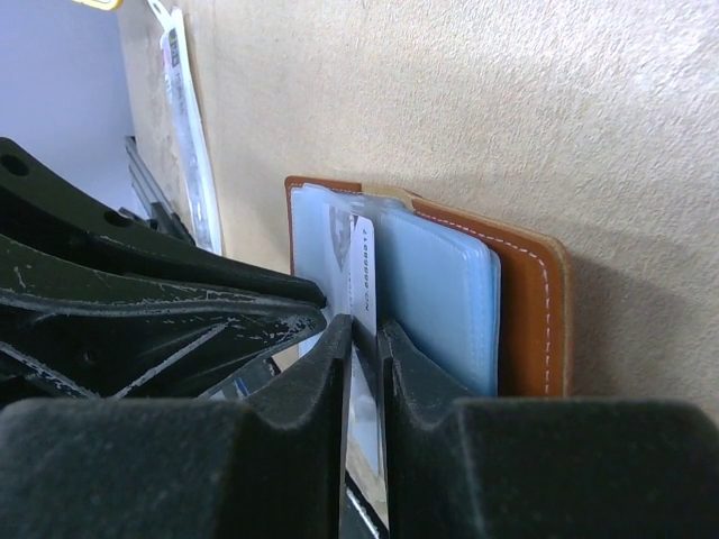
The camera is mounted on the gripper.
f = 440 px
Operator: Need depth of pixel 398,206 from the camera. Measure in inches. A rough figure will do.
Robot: Around 5 in.
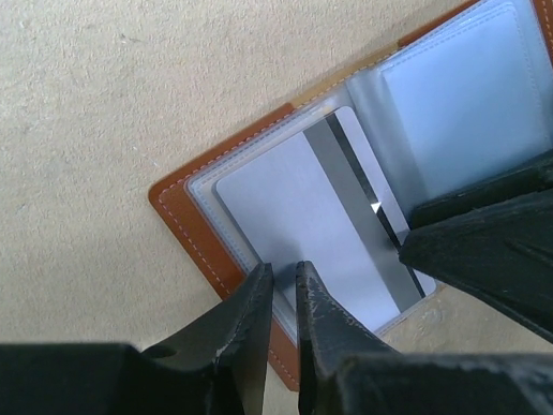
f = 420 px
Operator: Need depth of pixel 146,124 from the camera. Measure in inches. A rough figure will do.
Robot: Around 5 in.
